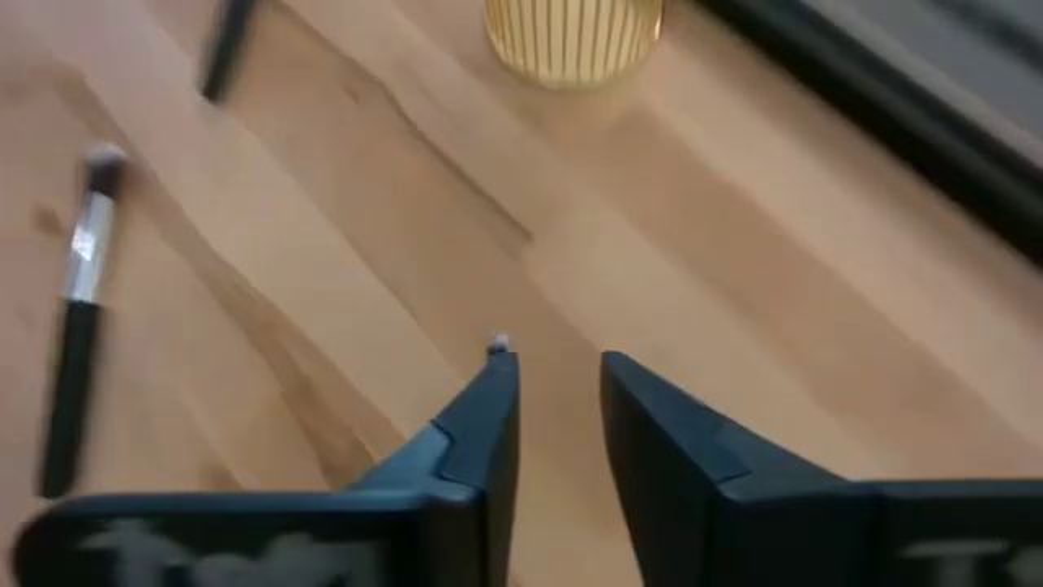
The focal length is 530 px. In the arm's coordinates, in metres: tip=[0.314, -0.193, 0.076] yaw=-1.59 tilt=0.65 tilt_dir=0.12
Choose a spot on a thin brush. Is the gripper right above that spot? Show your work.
Thin brush: at (82, 325)
Going straight down, the gripper lands at: (573, 406)
Gap right in the picture ≈ -0.193 m
Gap up in the picture ≈ 0.030 m
Picture right, in the arm's axes = (cos(yaw), sin(yaw)) = (cos(-1.59), sin(-1.59)) = (-0.019, -1.000)
Picture up, in the arm's axes = (-sin(yaw), cos(yaw)) = (1.000, -0.019)
Move = gap right * picture right + gap up * picture up = -0.193 * (-0.019, -1.000) + 0.030 * (1.000, -0.019) = (0.034, 0.192) m
Goal = tip + move = (0.314, -0.193) + (0.034, 0.192) = (0.348, -0.001) m
Length of the move = sqrt(0.034^2 + 0.192^2) = 0.195 m
Lined up (within 0.02 m)? 0.195 >= 0.02, so no
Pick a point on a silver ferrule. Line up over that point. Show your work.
Silver ferrule: at (88, 247)
Going straight down, the gripper lands at: (573, 406)
Gap right in the picture ≈ -0.201 m
Gap up in the picture ≈ 0.064 m
Picture right, in the arm's axes = (cos(yaw), sin(yaw)) = (cos(-1.59), sin(-1.59)) = (-0.019, -1.000)
Picture up, in the arm's axes = (-sin(yaw), cos(yaw)) = (1.000, -0.019)
Move = gap right * picture right + gap up * picture up = -0.201 * (-0.019, -1.000) + 0.064 * (1.000, -0.019) = (0.068, 0.200) m
Goal = tip + move = (0.314, -0.193) + (0.068, 0.200) = (0.382, 0.007) m
Length of the move = sqrt(0.068^2 + 0.200^2) = 0.211 m
Lined up to begin with (within 0.02 m)? 0.211 >= 0.02, so no
